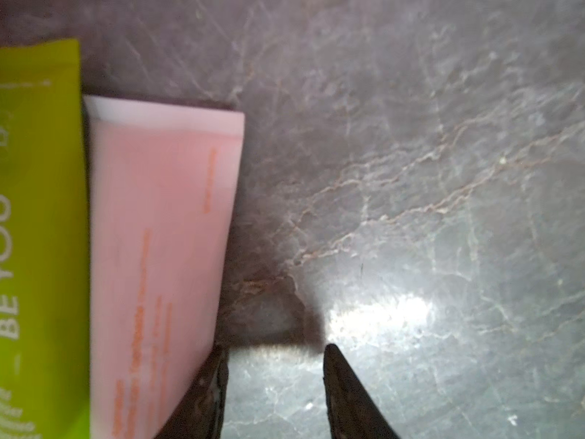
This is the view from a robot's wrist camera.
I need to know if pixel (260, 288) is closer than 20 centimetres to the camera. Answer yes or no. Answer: yes
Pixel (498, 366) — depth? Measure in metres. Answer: 0.113 metres
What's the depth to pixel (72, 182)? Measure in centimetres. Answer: 7.0 centimetres
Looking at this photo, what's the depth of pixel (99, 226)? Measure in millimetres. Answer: 73 millimetres
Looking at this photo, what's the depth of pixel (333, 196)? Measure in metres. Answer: 0.091 metres
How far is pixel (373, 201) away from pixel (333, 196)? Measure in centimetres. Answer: 1.5 centimetres
